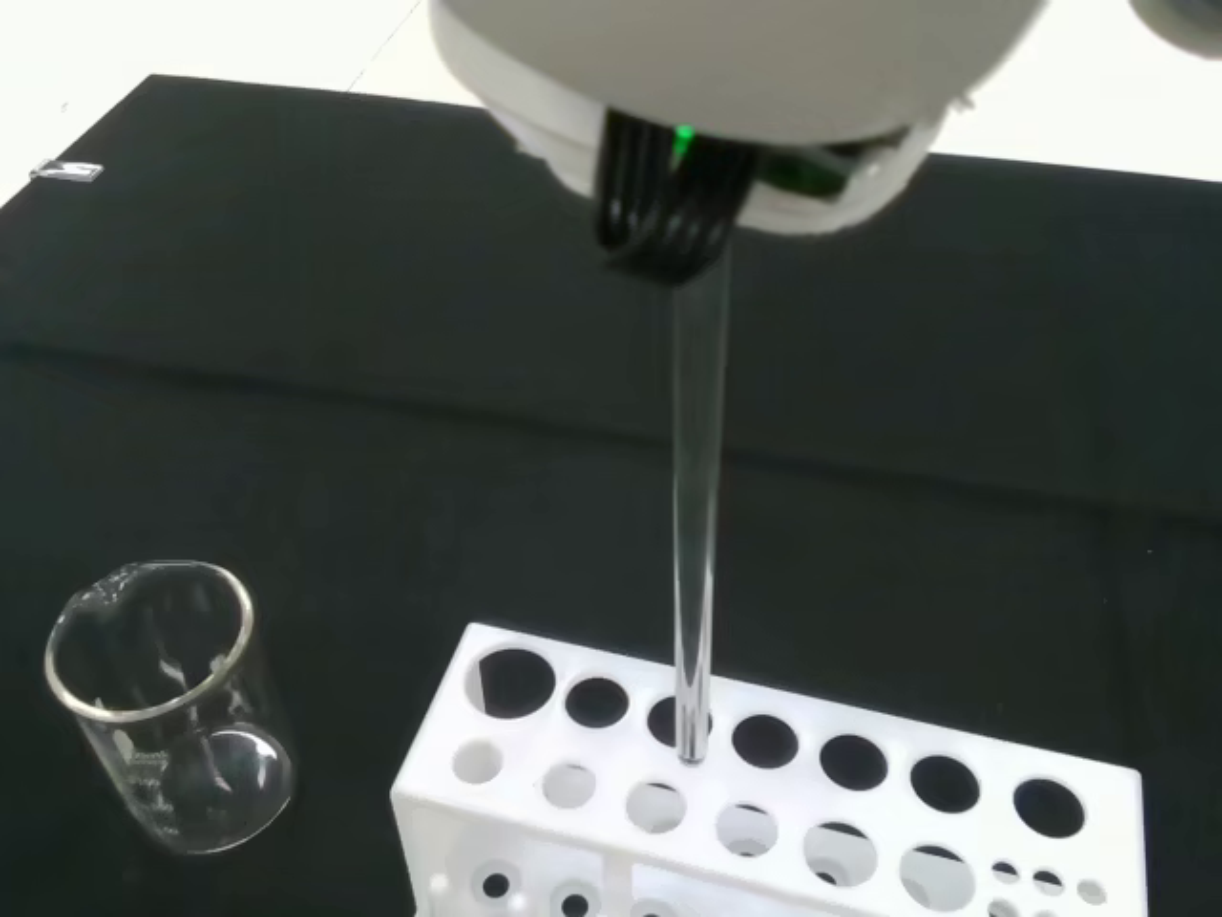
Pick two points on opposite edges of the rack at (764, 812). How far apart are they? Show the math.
Actual size ≈ 23.5 cm
Opposite edges: (401, 770), (1131, 770)
Size in the image = 1131 - 401 = 730 px
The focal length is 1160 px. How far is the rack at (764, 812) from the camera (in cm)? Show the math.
Distance = focal length × actual size / size in the image = 1160 × 23.5 / 730 = 37.3 cm
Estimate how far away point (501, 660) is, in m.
0.414
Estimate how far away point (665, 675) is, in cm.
41.1
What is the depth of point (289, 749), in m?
0.459
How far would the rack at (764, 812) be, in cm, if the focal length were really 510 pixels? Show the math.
Distance = focal length × actual size / size in the image = 510 × 23.5 / 730 = 16.4 cm
